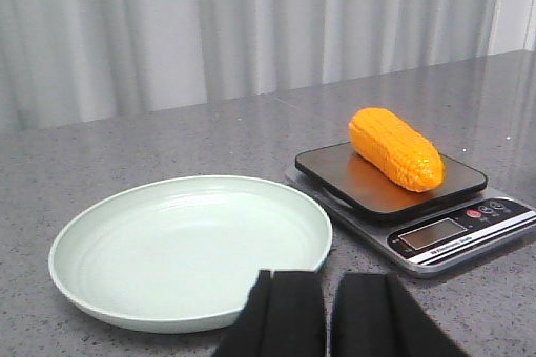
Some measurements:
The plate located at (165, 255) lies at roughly 391 millimeters from the camera.
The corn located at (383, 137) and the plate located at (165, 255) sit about 203 millimeters from each other.
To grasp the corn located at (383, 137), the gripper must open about 45 millimeters.
